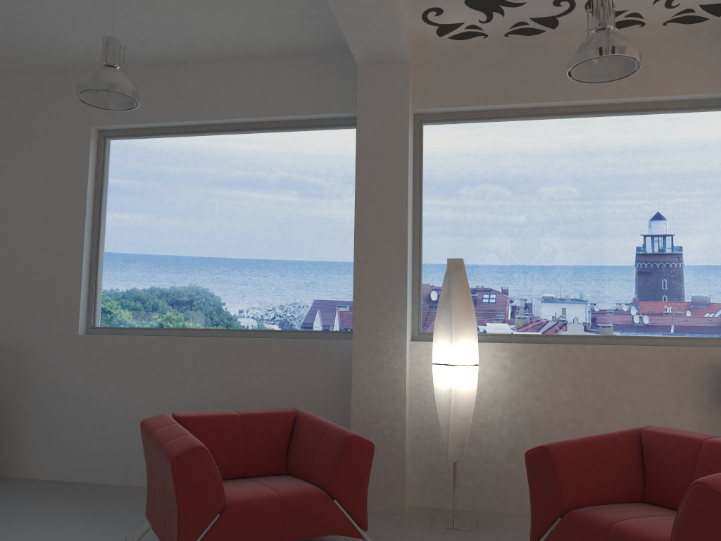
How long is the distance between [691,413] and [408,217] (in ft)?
7.81

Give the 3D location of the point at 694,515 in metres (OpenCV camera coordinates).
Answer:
(1.36, 1.00, 2.55)

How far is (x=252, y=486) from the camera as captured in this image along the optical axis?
349 cm

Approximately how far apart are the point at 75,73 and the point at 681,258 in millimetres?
5207

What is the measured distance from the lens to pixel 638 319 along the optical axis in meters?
4.52

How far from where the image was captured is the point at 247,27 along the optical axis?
464 cm

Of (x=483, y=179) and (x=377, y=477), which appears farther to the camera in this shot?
(x=483, y=179)

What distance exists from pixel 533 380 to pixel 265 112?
9.76 feet

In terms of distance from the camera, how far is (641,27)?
14.9 feet

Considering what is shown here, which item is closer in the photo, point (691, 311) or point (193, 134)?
point (691, 311)

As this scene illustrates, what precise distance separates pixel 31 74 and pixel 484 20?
3978 millimetres

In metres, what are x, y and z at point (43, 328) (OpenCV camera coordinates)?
(-2.70, 0.49, 5.32)

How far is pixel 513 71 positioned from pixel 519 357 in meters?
2.16

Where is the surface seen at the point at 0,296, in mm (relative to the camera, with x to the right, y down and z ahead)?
(-3136, 224, 5437)

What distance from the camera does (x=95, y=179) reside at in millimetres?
5485

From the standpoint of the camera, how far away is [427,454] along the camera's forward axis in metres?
4.59

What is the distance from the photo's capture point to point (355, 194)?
4.69 metres

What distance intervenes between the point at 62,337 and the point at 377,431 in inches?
111

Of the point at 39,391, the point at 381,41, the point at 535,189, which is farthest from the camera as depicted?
the point at 39,391

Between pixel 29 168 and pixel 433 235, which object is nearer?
pixel 433 235

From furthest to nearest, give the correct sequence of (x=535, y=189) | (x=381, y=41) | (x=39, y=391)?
(x=39, y=391) → (x=535, y=189) → (x=381, y=41)

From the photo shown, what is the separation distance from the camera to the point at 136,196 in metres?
5.42

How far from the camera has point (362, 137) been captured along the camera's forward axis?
4.73 metres
